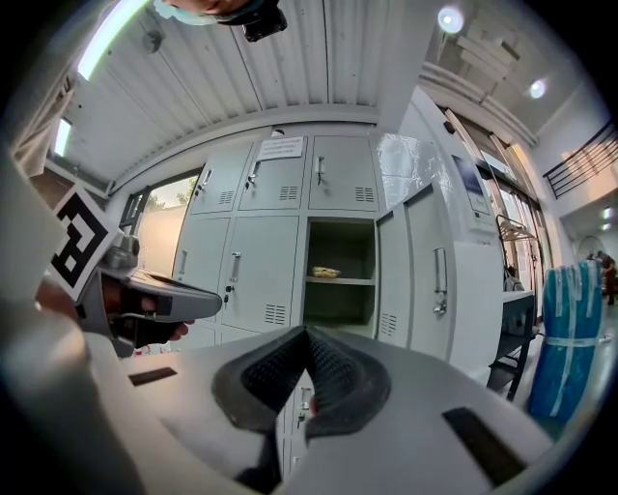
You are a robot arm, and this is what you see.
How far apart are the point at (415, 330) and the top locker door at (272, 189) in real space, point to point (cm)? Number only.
64.6
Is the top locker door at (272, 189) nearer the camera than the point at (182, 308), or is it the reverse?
point at (182, 308)
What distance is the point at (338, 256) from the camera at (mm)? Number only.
865
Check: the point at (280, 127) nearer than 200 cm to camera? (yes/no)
yes
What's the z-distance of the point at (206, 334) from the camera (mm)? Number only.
448
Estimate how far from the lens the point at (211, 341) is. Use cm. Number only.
43.9
